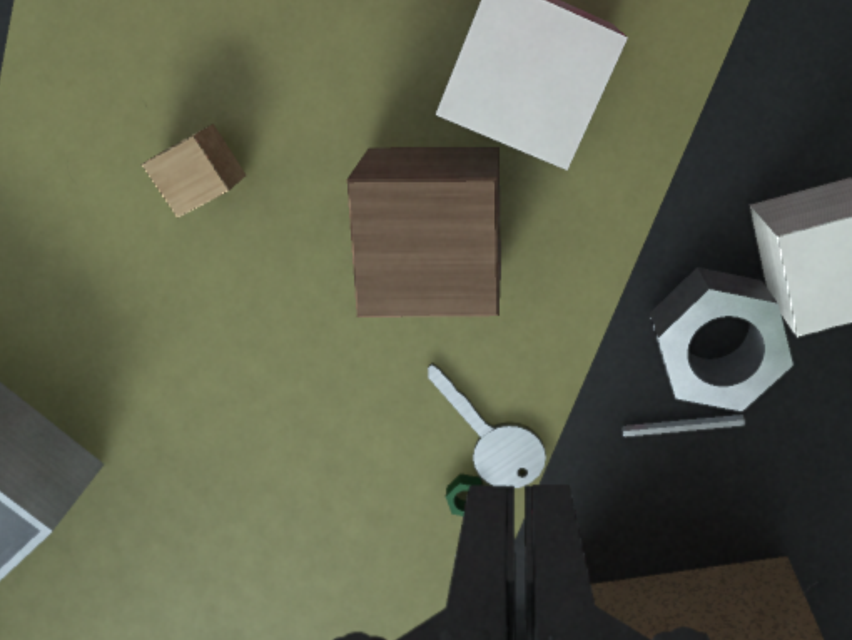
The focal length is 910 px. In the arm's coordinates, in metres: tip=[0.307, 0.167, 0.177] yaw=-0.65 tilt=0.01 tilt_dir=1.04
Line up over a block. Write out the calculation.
Block: at (426, 231)
Spot straight below the gripper: (518, 267)
Offset right in the picture ≈ -0.025 m
Offset up in the picture ≈ 0.026 m
Picture right, in the arm's axes = (cos(yaw), sin(yaw)) = (cos(-0.65), sin(-0.65)) = (0.796, -0.605)
Picture up, in the arm's axes = (-sin(yaw), cos(yaw)) = (0.605, 0.796)
Move = offset right × picture right + offset up × picture up = -0.025 × (0.796, -0.605) + 0.026 × (0.605, 0.796) = (-0.004, 0.036) m
Goal = tip + move = (0.307, 0.167) + (-0.004, 0.036) = (0.303, 0.203) m
Length of the move = √((-0.004)² + 0.036²) = 0.036 m
Lined up before moving (within 0.02 m)? 0.036 ≥ 0.02, so no
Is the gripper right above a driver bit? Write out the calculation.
Driver bit: at (684, 425)
Spot straight below the gripper: (518, 267)
Offset right in the picture ≈ 0.056 m
Offset up in the picture ≈ -0.058 m
Picture right, in the arm's axes = (cos(yaw), sin(yaw)) = (cos(-0.65), sin(-0.65)) = (0.796, -0.605)
Picture up, in the arm's axes = (-sin(yaw), cos(yaw)) = (0.605, 0.796)
Move = offset right × picture right + offset up × picture up = 0.056 × (0.796, -0.605) + (-0.058) × (0.605, 0.796) = (0.009, -0.080) m
Goal = tip + move = (0.307, 0.167) + (0.009, -0.080) = (0.316, 0.087) m
Length of the move = √(0.009² + (-0.080)²) = 0.081 m
Lined up (within 0.02 m)? 0.081 ≥ 0.02, so no
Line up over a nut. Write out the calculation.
Nut: at (730, 370)
Spot straight below the gripper: (518, 267)
Offset right in the picture ≈ 0.070 m
Offset up in the picture ≈ -0.033 m
Picture right, in the arm's axes = (cos(yaw), sin(yaw)) = (cos(-0.65), sin(-0.65)) = (0.796, -0.605)
Picture up, in the arm's axes = (-sin(yaw), cos(yaw)) = (0.605, 0.796)
Move = offset right × picture right + offset up × picture up = 0.070 × (0.796, -0.605) + (-0.033) × (0.605, 0.796) = (0.036, -0.069) m
Goal = tip + move = (0.307, 0.167) + (0.036, -0.069) = (0.343, 0.098) m
Length of the move = √(0.036² + (-0.069)²) = 0.078 m
Lined up before moving (within 0.02 m)? 0.078 ≥ 0.02, so no
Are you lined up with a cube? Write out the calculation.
Cube: at (532, 71)
Spot straight below the gripper: (518, 267)
Offset right in the picture ≈ 0.004 m
Offset up in the picture ≈ 0.069 m
Picture right, in the arm's axes = (cos(yaw), sin(yaw)) = (cos(-0.65), sin(-0.65)) = (0.796, -0.605)
Picture up, in the arm's axes = (-sin(yaw), cos(yaw)) = (0.605, 0.796)
Move = offset right × picture right + offset up × picture up = 0.004 × (0.796, -0.605) + 0.069 × (0.605, 0.796) = (0.045, 0.053) m
Goal = tip + move = (0.307, 0.167) + (0.045, 0.053) = (0.352, 0.220) m
Length of the move = √(0.045² + 0.053²) = 0.070 m
Lined up (within 0.02 m)? 0.070 ≥ 0.02, so no
